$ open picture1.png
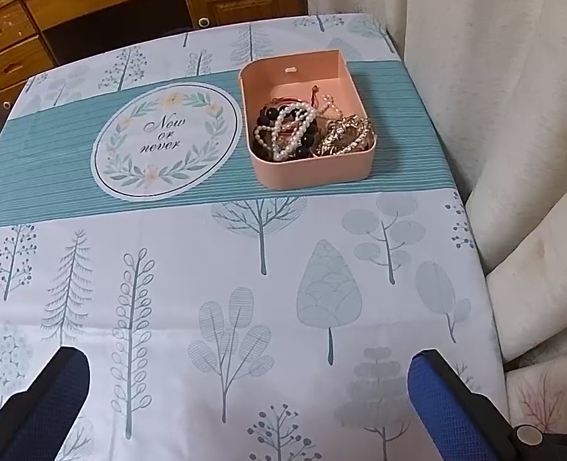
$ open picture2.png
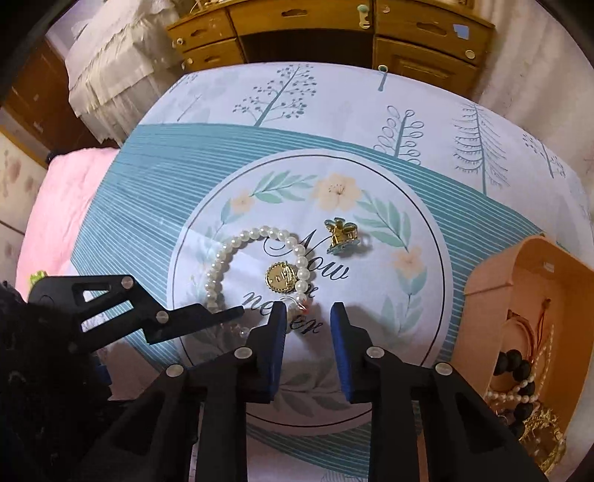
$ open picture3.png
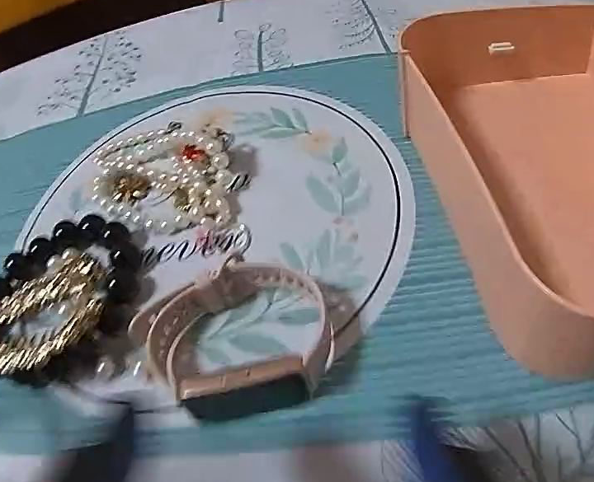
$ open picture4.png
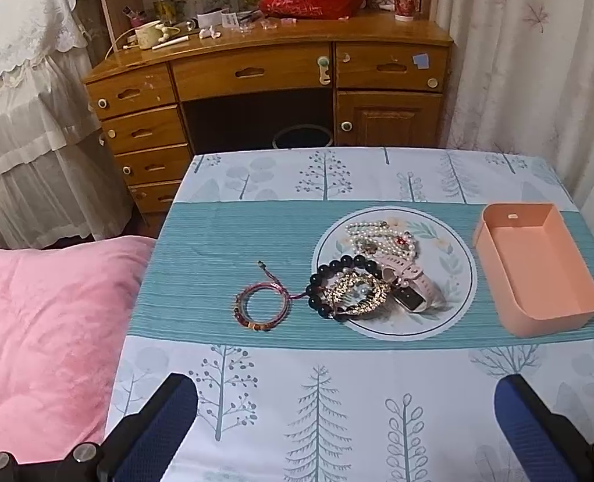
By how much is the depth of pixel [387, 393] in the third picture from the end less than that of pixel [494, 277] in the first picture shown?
31.1 centimetres
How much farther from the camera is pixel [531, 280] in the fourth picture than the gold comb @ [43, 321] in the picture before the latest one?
20.4 centimetres
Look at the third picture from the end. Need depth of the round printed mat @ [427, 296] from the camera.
13.8 centimetres
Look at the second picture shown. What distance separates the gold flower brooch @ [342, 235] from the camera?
14.6 centimetres
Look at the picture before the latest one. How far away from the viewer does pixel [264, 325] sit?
20.9 centimetres
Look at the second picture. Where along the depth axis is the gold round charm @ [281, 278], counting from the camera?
15.4 centimetres
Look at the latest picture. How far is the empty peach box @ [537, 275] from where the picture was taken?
42.6 centimetres
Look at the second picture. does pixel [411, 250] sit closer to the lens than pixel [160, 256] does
yes
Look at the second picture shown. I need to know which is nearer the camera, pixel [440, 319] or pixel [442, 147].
pixel [440, 319]
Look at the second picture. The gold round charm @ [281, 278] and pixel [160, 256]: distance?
11.7 centimetres
